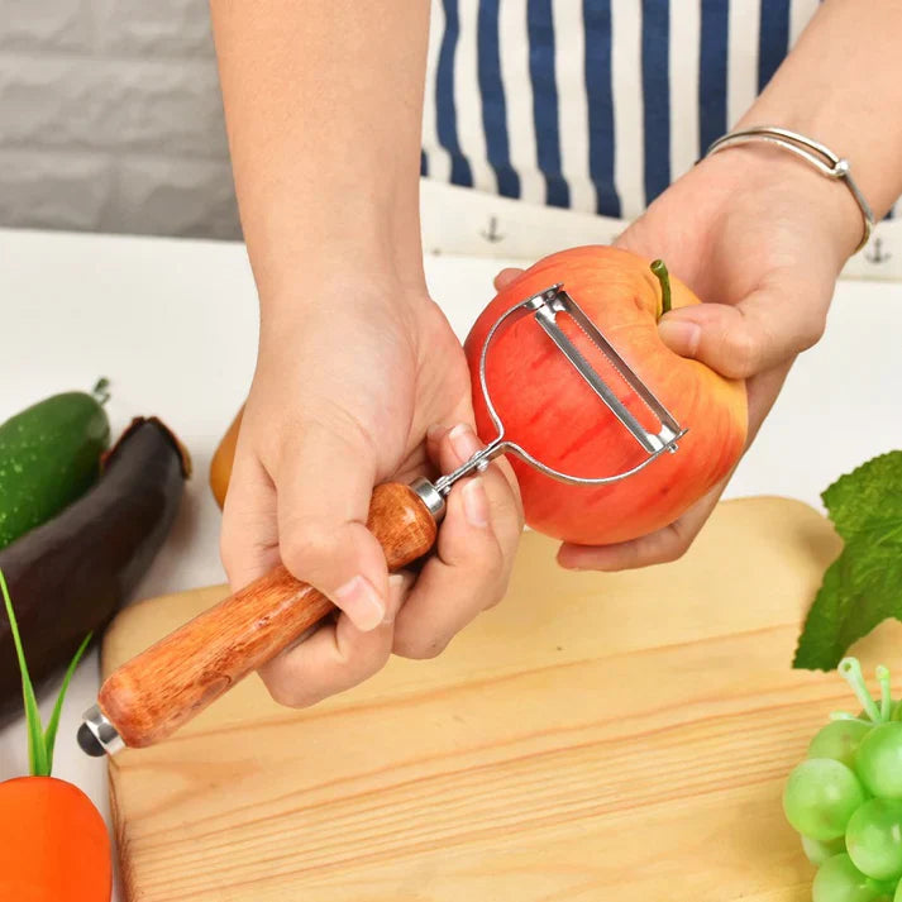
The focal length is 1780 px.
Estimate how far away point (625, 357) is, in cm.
50.7
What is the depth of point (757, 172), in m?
0.62
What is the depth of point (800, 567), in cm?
64.5
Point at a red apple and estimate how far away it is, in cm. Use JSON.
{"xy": [585, 419], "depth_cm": 50.7}
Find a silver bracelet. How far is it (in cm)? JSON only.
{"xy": [807, 154], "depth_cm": 61.5}
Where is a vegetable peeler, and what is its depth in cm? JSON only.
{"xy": [397, 533], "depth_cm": 48.0}
